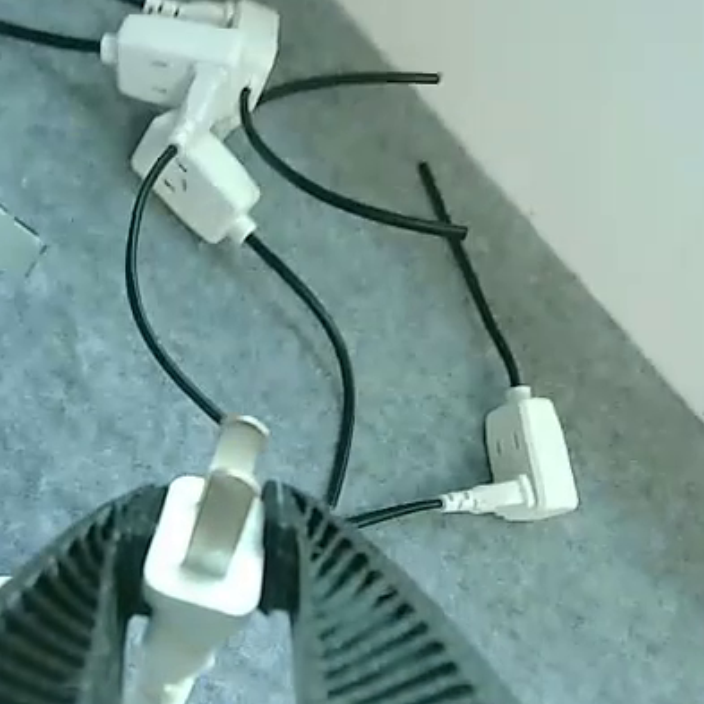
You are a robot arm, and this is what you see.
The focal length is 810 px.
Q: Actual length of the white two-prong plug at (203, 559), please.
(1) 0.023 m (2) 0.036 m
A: 1
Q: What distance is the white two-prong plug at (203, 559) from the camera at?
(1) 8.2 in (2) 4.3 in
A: 2
